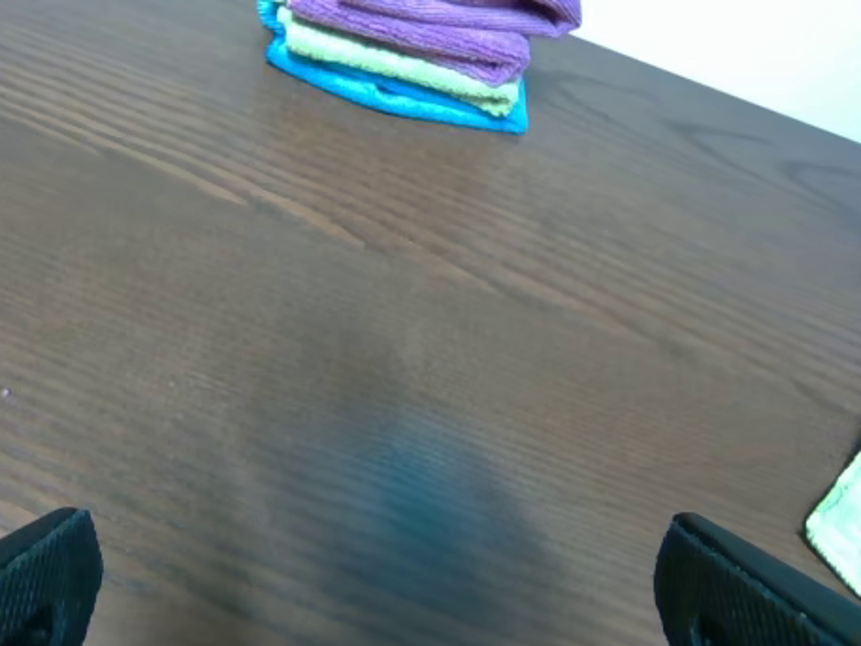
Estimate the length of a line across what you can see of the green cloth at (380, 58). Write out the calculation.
True span ≈ 14.9 cm
Endpoints: (285, 28), (516, 102)
Span in the image = √((516 - 285)² + (102 - 28)²) = 243 px
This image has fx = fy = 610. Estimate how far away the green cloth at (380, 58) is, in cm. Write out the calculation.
Depth = focal length · true span / span in the image = 610 · 14.9 / 243 = 37.4 cm
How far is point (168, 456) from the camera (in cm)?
21.6
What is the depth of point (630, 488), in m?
0.256
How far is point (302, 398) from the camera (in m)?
0.244
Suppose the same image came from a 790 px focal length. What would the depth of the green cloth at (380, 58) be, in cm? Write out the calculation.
Depth = focal length · true span / span in the image = 790 · 14.9 / 243 = 48.4 cm
